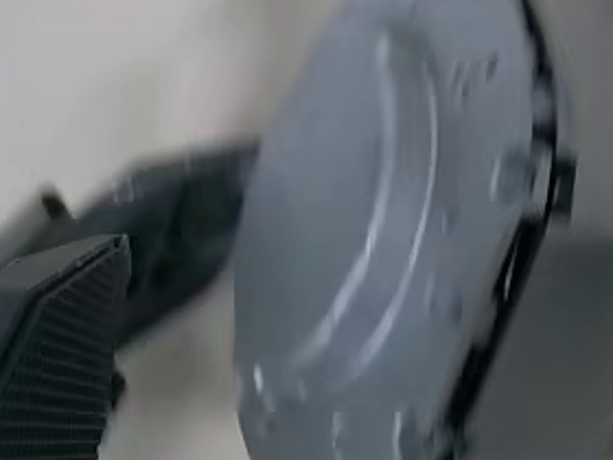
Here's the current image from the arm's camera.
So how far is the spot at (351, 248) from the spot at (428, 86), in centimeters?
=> 2.5 centimeters
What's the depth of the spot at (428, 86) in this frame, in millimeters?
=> 114 millimeters
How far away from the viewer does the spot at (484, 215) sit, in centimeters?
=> 9.9 centimeters
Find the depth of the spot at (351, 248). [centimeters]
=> 12.2 centimeters
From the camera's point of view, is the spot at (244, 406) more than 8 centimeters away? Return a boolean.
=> true
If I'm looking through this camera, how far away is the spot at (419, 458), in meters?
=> 0.104 meters
